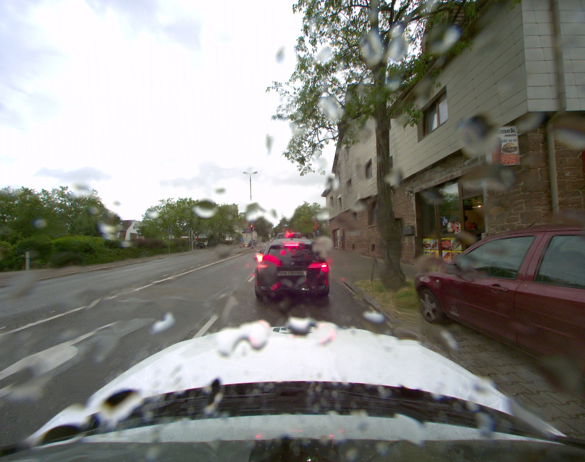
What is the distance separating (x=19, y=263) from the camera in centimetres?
1595

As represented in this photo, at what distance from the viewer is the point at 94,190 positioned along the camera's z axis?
55.6 meters

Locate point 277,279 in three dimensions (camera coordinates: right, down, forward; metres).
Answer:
(-0.35, 1.09, 5.41)

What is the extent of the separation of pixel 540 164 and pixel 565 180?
2.12ft

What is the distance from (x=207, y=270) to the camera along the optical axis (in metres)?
11.4

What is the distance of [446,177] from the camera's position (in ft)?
26.3

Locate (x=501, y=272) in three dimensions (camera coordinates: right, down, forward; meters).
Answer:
(2.28, 0.44, 2.62)

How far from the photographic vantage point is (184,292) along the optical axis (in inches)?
263

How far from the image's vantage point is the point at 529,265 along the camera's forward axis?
237cm

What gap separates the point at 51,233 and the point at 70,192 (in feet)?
57.9

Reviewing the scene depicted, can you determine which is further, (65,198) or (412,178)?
(65,198)

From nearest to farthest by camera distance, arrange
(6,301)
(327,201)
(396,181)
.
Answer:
(6,301), (396,181), (327,201)

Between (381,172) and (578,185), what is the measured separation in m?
4.21

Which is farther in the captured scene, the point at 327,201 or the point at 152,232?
the point at 152,232

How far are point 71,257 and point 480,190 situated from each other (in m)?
22.5

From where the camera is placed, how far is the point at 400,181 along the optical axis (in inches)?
425

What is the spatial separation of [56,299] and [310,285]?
6.90m

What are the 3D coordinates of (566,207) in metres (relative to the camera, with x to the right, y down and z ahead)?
(6.08, -0.51, 5.38)

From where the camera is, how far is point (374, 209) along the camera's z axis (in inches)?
597

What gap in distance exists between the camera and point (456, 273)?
329 centimetres

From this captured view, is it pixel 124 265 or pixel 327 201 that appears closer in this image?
pixel 124 265

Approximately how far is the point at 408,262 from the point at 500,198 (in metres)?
4.76

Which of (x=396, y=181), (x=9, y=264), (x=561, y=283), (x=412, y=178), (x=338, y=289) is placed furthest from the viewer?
(x=9, y=264)
